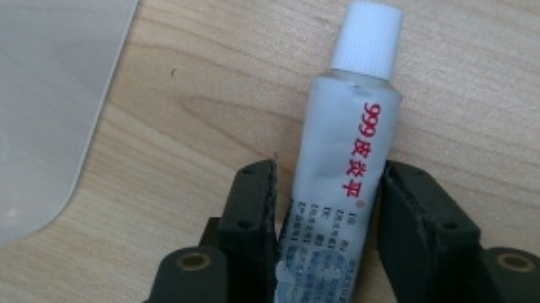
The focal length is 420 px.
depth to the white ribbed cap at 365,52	9.3 cm
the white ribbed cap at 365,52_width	1.3 cm
